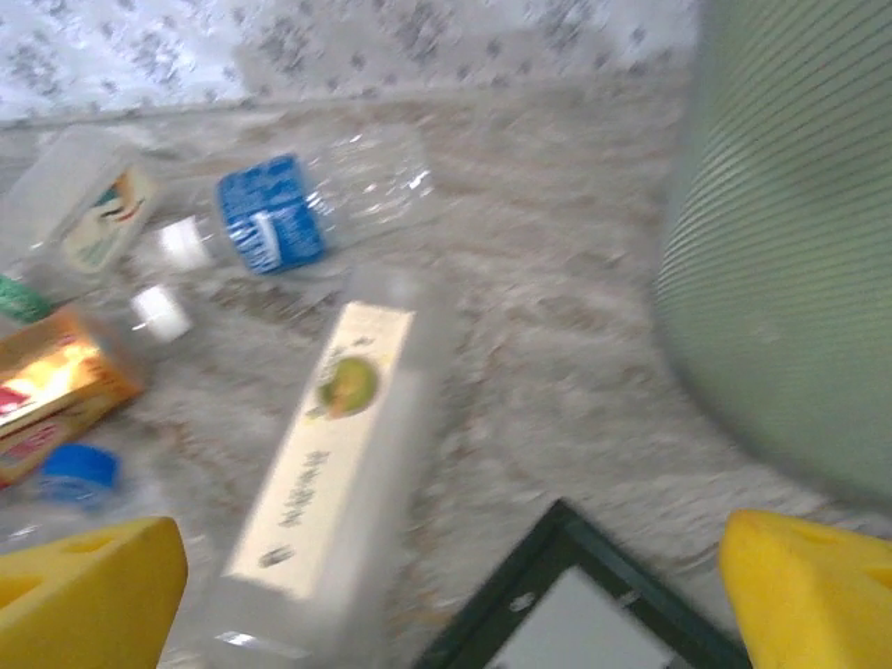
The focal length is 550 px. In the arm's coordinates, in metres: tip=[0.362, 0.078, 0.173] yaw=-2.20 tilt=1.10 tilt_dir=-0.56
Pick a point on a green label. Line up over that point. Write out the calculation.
Green label: pixel (22, 305)
Spot straight below the gripper: (496, 642)
Gap right in the image ≈ -0.272 m
Gap up in the image ≈ 0.183 m
Image right, in the arm's axes = (cos(yaw), sin(yaw)) = (cos(-2.20), sin(-2.20)) = (-0.589, -0.808)
Image up, in the arm's axes = (-sin(yaw), cos(yaw)) = (0.808, -0.589)
Move = gap right * image right + gap up * image up = -0.272 * (-0.589, -0.808) + 0.183 * (0.808, -0.589) = (0.308, 0.112) m
Target = tip + move = (0.362, 0.078) + (0.308, 0.112) = (0.670, 0.190) m
Distance to move = sqrt(0.308^2 + 0.112^2) = 0.328 m
Lined up before moving (within 0.02 m)? 0.328 >= 0.02, so no
